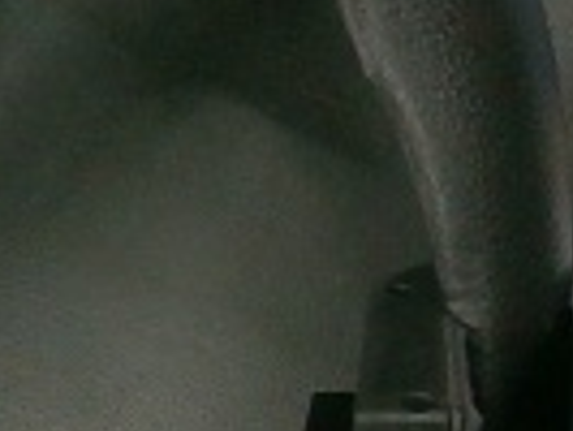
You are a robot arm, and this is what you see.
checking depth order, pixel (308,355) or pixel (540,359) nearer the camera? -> Pixel (540,359).
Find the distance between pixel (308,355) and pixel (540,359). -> 7.1 cm.
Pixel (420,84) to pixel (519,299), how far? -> 2.4 cm.
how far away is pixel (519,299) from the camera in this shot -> 9.5 cm.
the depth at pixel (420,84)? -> 9.3 cm.
